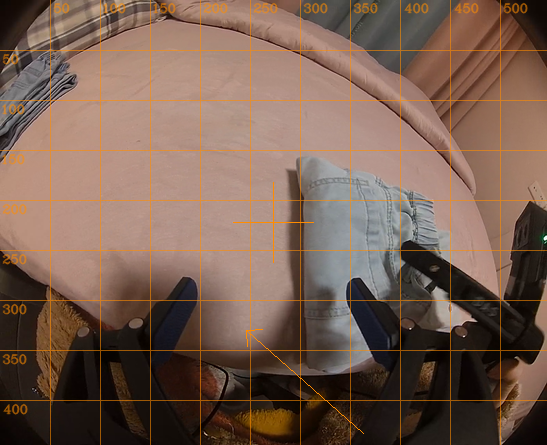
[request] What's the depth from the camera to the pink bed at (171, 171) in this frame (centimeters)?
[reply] The depth is 15.9 cm.
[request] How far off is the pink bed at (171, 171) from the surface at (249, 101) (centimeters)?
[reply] roughly 16.5 cm
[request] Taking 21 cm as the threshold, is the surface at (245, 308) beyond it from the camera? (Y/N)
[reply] N
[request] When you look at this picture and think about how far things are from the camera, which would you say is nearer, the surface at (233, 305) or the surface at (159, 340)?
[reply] The surface at (159, 340) is nearer the lens.
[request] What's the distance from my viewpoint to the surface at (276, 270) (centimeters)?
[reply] The surface at (276, 270) sits about 15.6 cm away.
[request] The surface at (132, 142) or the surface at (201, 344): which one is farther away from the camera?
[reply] The surface at (132, 142) is the more distant one.
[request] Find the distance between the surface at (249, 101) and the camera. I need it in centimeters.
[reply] Roughly 25.3 cm from the viewpoint.
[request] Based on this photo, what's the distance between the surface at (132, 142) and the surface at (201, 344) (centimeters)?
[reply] I get 18.3 cm.
